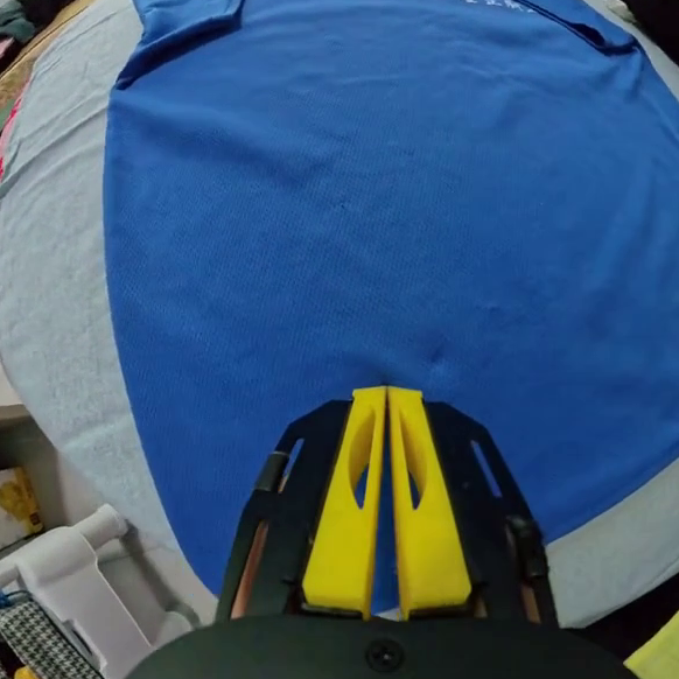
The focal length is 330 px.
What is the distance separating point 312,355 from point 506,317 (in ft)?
0.381

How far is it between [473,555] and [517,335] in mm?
153

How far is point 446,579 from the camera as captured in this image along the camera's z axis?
0.054 m

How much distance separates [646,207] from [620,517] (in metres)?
0.259

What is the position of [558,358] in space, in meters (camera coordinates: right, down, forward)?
(0.135, 0.007, 0.176)

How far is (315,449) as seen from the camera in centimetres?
9.1

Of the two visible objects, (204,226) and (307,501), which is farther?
(204,226)

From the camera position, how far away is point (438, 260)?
0.187 meters

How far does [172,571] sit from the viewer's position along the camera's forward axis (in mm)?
879

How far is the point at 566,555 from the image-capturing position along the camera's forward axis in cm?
16.0

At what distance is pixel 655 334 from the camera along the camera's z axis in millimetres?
176

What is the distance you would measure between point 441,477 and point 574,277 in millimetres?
184

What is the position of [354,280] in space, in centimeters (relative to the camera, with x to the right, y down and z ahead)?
(0.8, -3.3, 18.7)

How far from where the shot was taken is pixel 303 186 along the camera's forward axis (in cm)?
19.7

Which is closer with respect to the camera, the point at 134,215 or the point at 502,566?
the point at 502,566

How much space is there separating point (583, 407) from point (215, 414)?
0.228 m

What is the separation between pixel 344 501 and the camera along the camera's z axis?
0.247 ft

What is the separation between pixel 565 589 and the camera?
0.512 ft

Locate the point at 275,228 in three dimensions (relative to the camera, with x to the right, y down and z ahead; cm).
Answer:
(-3.8, -6.7, 19.3)

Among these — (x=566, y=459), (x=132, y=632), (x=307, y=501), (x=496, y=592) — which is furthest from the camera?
(x=132, y=632)

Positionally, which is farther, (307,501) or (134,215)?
(134,215)

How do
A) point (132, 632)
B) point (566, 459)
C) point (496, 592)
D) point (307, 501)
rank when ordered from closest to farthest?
point (496, 592)
point (307, 501)
point (566, 459)
point (132, 632)

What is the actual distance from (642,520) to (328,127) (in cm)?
37.4
